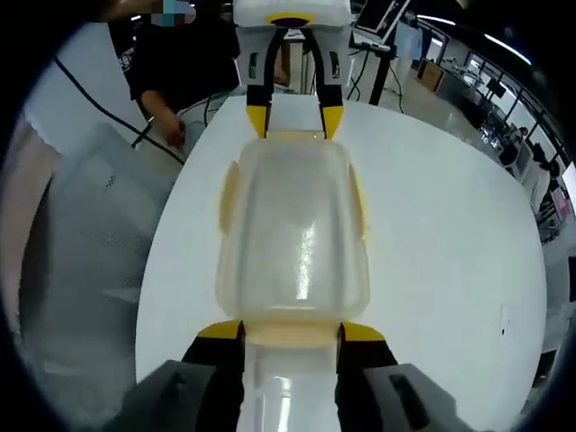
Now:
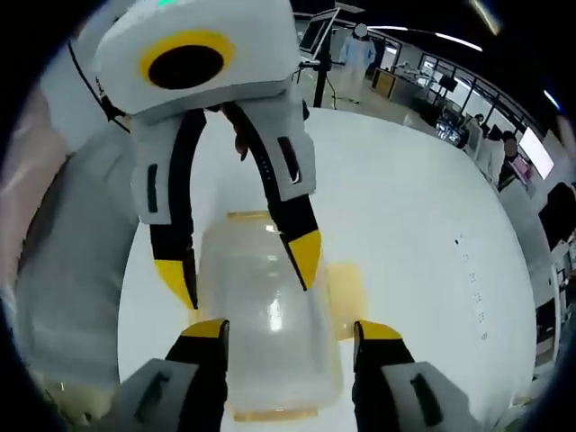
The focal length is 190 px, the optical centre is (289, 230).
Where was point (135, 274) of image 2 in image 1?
[147, 357]
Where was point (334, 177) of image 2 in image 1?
[415, 248]
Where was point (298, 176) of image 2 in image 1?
moved
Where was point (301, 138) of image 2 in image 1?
moved
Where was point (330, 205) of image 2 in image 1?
[406, 300]
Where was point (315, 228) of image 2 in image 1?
moved
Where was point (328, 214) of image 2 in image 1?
[400, 316]
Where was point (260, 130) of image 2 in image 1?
moved
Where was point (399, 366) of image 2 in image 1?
on the gripper
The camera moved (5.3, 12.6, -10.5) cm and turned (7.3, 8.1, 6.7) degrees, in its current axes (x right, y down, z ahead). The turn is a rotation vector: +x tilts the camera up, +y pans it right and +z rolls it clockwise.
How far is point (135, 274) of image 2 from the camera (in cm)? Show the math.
Same point in image 1: (147, 357)
Lens distortion: too large to triangulate
Depth by eye ≈ 20.1 cm
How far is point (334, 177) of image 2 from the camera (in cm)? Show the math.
Same point in image 1: (415, 248)
Lens distortion: too large to triangulate
Depth by eye ≈ 32.4 cm
